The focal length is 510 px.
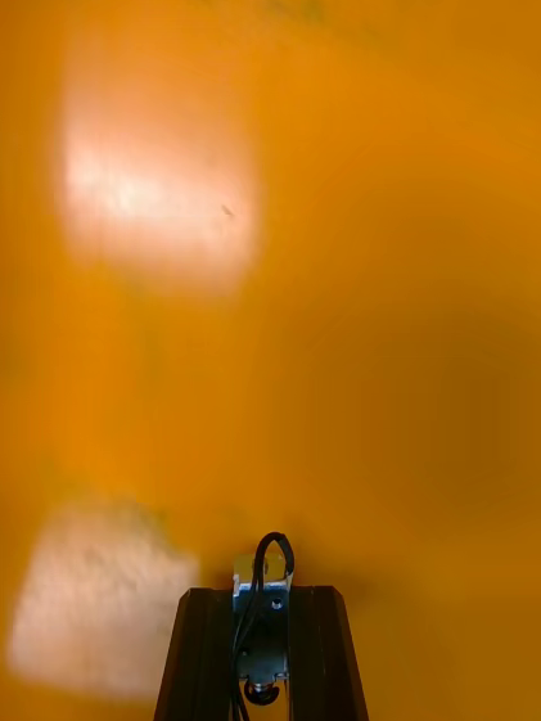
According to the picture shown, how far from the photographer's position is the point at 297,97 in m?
0.089

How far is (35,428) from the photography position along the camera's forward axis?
0.103 meters

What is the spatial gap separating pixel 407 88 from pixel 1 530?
11.9 cm

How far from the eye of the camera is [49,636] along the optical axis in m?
0.112

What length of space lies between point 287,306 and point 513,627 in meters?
0.083

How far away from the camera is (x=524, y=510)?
3.98 inches

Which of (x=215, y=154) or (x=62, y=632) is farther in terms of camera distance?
(x=62, y=632)

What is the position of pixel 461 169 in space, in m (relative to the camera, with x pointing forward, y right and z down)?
(0.090, 0.034, -0.034)

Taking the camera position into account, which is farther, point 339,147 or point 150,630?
point 150,630

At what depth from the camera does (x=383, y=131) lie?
8.9cm

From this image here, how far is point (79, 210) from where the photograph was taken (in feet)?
0.310

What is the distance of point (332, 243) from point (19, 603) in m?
0.103

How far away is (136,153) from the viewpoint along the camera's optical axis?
0.092 meters

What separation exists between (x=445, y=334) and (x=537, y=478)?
0.035 m

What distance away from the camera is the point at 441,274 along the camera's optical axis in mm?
93

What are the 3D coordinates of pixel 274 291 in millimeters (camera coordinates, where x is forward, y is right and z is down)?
(95, 1, -13)

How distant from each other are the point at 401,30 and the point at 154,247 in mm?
57

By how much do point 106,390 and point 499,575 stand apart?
0.089 meters

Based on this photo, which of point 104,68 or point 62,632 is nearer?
point 104,68

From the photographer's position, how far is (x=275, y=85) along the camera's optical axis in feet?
0.291

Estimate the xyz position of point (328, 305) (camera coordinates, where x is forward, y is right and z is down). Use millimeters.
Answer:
(95, 11, -10)
